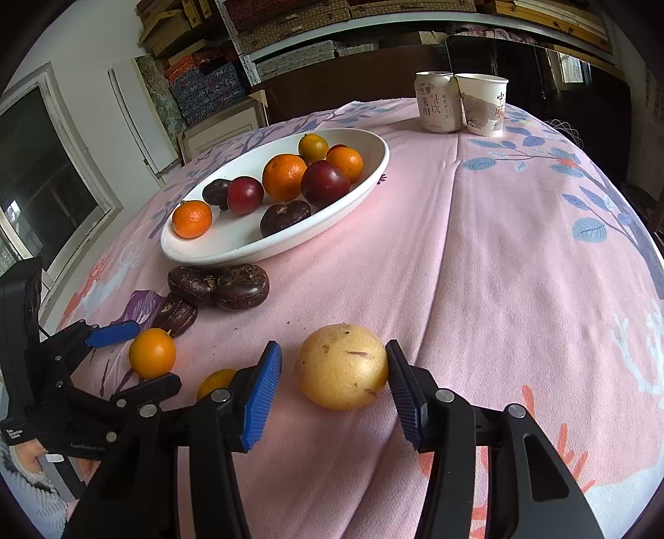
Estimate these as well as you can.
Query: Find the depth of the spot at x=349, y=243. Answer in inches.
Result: 7.4 inches
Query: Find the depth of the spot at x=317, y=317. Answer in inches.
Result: 6.1 inches
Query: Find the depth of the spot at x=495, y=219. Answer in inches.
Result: 6.2 inches
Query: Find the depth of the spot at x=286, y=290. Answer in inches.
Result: 6.9 inches
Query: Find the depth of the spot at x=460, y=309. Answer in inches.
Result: 5.0 inches
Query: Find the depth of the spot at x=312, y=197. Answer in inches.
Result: 7.8 inches
